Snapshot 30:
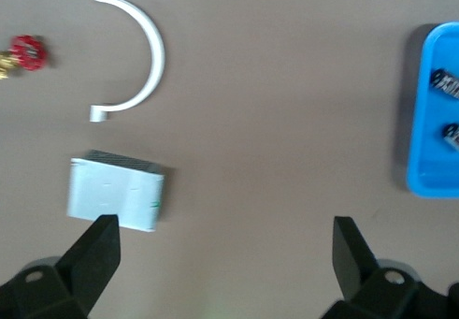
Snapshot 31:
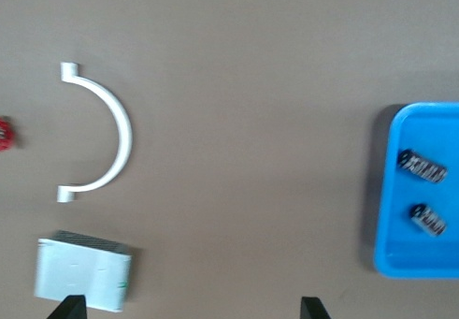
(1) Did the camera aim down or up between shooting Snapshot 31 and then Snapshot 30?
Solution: Down
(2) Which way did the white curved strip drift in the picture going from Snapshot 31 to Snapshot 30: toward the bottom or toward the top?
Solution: Toward the top
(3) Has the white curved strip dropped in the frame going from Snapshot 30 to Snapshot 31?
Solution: Yes
